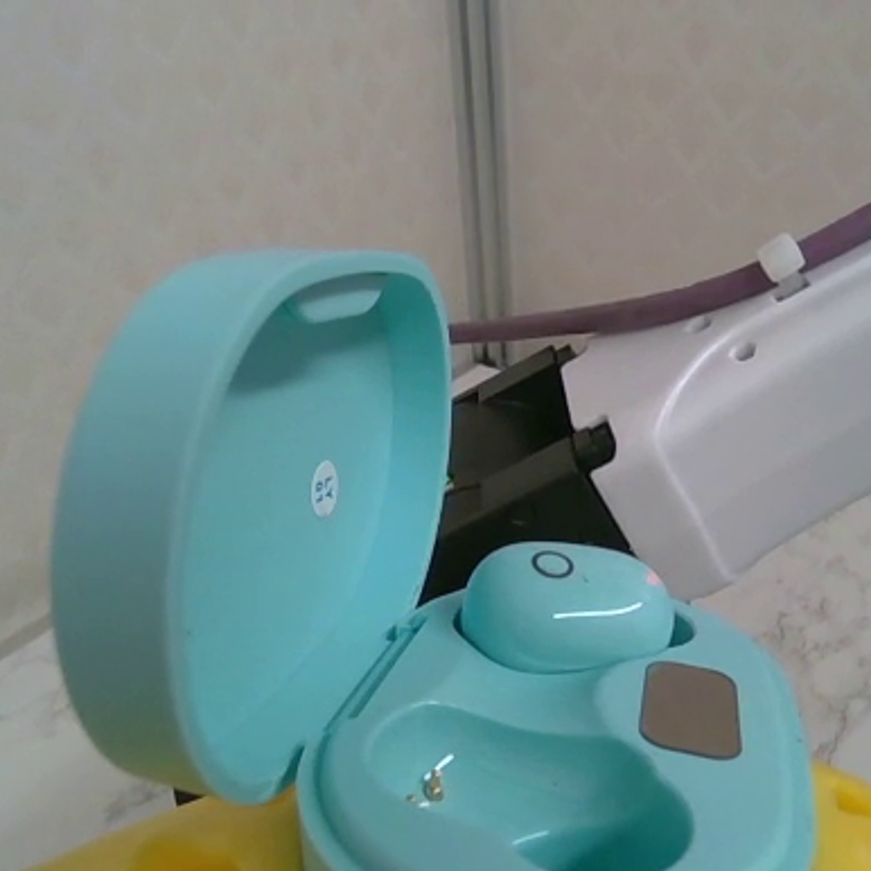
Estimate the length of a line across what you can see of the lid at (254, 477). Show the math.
True size ≈ 4.4 cm
Edges: (192, 787), (299, 254)
Size in the image = √((299 - 192)² + (787 - 254)²) = 544 px
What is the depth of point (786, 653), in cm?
57.3
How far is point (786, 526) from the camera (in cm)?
21.9
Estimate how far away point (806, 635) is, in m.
0.59
